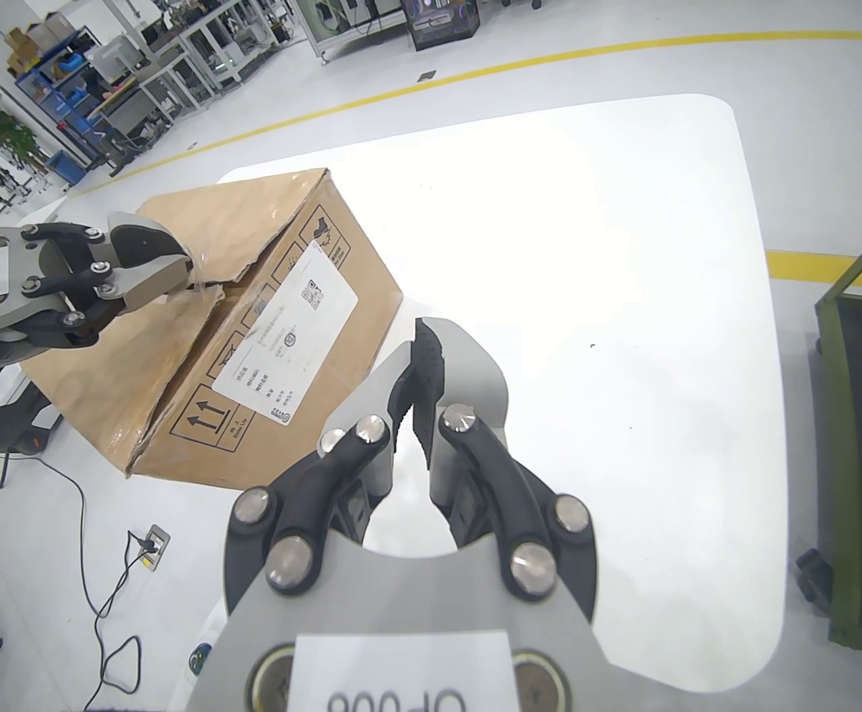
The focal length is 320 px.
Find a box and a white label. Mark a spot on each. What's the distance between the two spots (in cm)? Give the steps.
Box: at (142, 394), depth ≈ 18.7 cm
White label: at (271, 371), depth ≈ 22.8 cm
Offset across the image ≈ 6.1 cm
Depth offset = 22.8 - 18.7 = 4.1 cm
Straight-line distance = √(offset across the image² + depth offset²) = √(6.1² + 4.1²) = 7.3 cm
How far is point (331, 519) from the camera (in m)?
0.068
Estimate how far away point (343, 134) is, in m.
2.081
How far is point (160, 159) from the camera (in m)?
3.537
